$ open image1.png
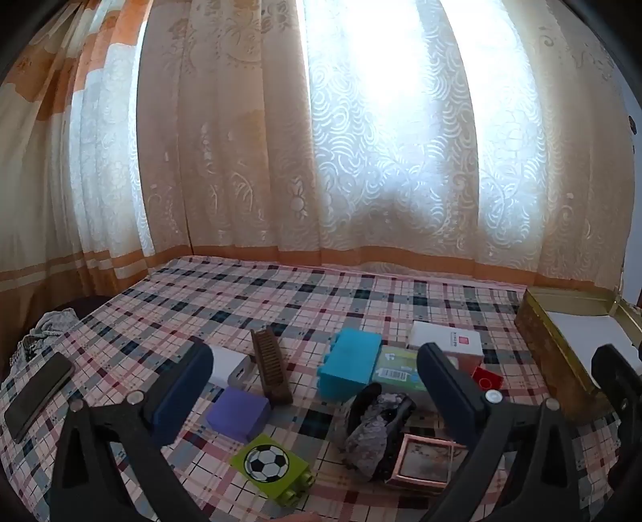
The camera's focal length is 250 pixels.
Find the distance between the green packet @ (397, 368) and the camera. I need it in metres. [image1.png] 0.184 m.
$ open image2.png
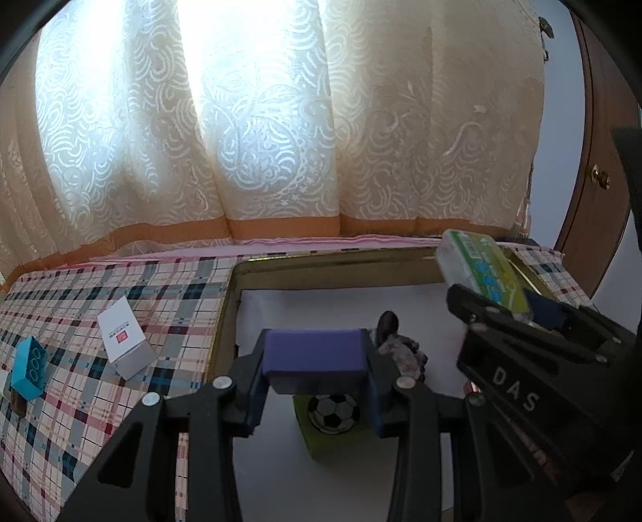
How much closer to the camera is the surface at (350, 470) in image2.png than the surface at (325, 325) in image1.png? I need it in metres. 0.180 m.
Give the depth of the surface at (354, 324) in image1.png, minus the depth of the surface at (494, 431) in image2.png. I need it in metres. 0.239 m.
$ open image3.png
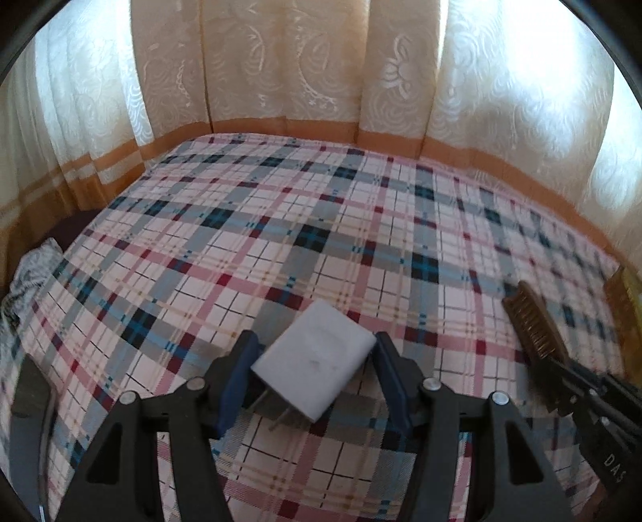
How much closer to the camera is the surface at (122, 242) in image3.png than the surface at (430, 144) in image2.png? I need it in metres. 0.061 m.
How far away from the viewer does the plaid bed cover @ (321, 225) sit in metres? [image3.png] 0.184 m.
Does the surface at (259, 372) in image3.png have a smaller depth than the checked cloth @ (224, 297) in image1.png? Yes.
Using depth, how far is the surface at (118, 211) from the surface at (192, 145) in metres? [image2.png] 0.184 m.
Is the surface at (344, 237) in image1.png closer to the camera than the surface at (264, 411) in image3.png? No.
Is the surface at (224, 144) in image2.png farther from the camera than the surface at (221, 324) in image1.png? No.
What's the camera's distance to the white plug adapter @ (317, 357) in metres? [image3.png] 0.101 m.
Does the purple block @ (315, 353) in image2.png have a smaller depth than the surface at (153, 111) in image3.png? Yes.
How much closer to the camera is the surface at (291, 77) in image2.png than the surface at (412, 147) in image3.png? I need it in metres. 0.082 m.
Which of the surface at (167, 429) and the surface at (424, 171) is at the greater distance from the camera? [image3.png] The surface at (424, 171).
